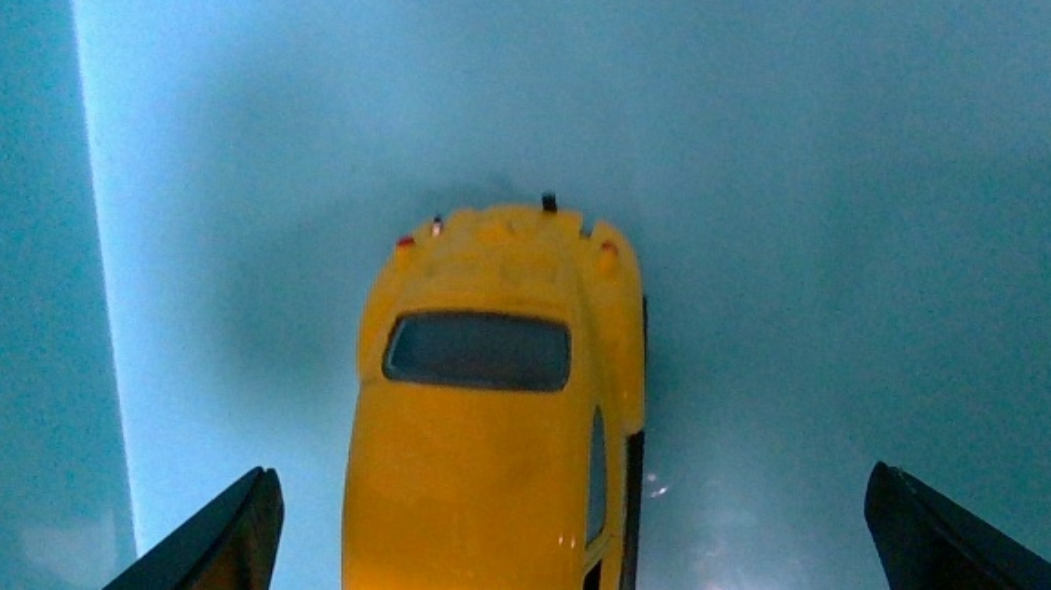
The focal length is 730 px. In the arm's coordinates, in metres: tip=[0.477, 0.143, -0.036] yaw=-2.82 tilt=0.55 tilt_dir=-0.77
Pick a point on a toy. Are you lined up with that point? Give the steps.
Toy: at (494, 476)
Where the gripper would land: (560, 473)
Error right in the picture ≈ -0.007 m
Error up in the picture ≈ 0.002 m
Picture right, in the arm's axes = (cos(yaw), sin(yaw)) = (cos(-2.82), sin(-2.82)) = (-0.949, -0.316)
Picture up, in the arm's axes = (-sin(yaw), cos(yaw)) = (0.316, -0.949)
Move = error right · picture right + error up · picture up = -0.007 · (-0.949, -0.316) + 0.002 · (0.316, -0.949) = (0.007, 0.000) m
Goal = tip + move = (0.477, 0.143) + (0.007, 0.000) = (0.484, 0.143) m
Distance to move = √(0.007² + 0.000²) = 0.007 m
Lined up (within 0.02 m)? 0.007 < 0.02, so yes
